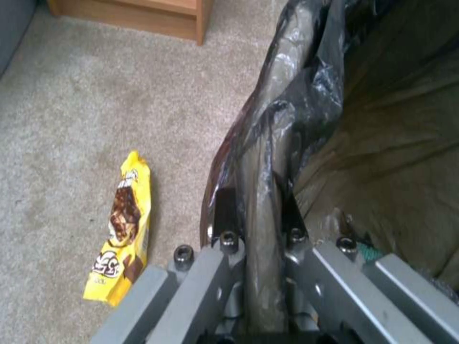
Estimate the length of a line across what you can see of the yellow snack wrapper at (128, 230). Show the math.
True size: about 5.6 cm
Endpoints: (108, 224), (148, 236)
Apparent size = sqrt((148 - 108)^2 + (236 - 224)^2) = 42 px
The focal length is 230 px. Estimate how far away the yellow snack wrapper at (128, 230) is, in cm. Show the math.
Depth = focal length * true size / apparent size = 230 * 5.6 / 42 = 30.7 cm
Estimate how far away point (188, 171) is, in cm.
43.7
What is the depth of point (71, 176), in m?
0.409
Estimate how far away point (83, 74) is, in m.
0.521
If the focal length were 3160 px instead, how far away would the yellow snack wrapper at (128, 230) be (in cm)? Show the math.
Depth = focal length * true size / apparent size = 3160 * 5.6 / 42 = 421.3 cm
